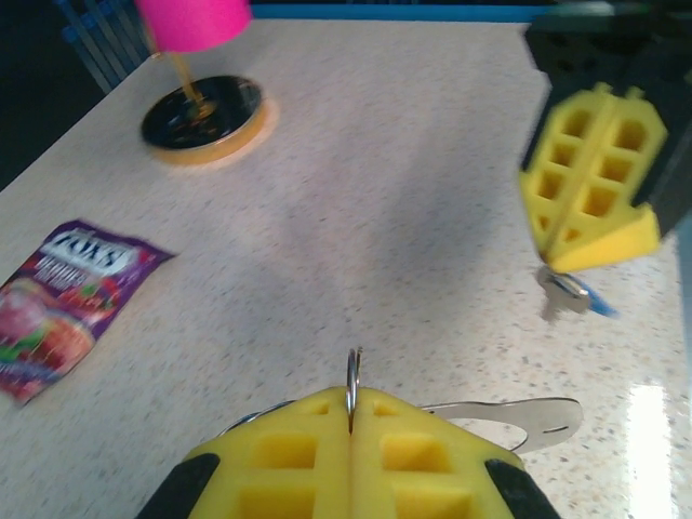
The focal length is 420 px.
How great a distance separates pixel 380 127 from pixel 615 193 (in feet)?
1.16

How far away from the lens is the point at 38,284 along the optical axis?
355 millimetres

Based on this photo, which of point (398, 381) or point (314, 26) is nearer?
point (398, 381)

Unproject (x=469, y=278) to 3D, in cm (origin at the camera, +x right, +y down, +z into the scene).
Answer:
(9.9, 1.6, 33.6)

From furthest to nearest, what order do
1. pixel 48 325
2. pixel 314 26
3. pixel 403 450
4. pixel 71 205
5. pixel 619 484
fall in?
pixel 314 26 > pixel 71 205 > pixel 48 325 > pixel 619 484 > pixel 403 450

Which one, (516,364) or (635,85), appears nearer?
(635,85)

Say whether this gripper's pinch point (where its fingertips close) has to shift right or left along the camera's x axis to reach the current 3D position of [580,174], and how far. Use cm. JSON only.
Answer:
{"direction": "right", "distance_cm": 8.4}

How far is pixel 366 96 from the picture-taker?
50.8cm

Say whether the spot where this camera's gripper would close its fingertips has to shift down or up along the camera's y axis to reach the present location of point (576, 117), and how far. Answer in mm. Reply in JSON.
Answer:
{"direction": "up", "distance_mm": 87}

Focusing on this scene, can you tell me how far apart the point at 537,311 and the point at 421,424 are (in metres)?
0.27

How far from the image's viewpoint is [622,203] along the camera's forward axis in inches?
5.54

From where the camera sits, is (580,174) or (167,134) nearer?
(580,174)

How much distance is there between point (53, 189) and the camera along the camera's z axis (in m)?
0.49

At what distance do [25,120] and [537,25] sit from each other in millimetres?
598

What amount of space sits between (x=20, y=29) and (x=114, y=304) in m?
0.40

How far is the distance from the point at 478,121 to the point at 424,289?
0.722ft

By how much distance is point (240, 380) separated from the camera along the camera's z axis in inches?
12.34

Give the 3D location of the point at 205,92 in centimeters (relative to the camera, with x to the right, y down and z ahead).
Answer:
(-17.7, -21.1, 53.1)

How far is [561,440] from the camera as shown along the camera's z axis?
0.25 meters

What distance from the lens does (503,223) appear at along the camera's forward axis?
363mm

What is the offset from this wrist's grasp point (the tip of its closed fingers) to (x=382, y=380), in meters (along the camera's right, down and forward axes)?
(0.024, 0.051, 0.204)

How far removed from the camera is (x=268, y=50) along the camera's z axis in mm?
618

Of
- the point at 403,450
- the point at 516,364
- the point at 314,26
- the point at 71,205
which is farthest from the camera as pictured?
the point at 314,26

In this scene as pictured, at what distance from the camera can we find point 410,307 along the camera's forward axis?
0.33 m

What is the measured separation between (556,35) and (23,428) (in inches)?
16.60

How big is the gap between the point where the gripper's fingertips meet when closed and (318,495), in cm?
3.7

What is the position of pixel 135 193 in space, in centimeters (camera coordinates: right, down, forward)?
(-23.4, -7.3, 46.5)
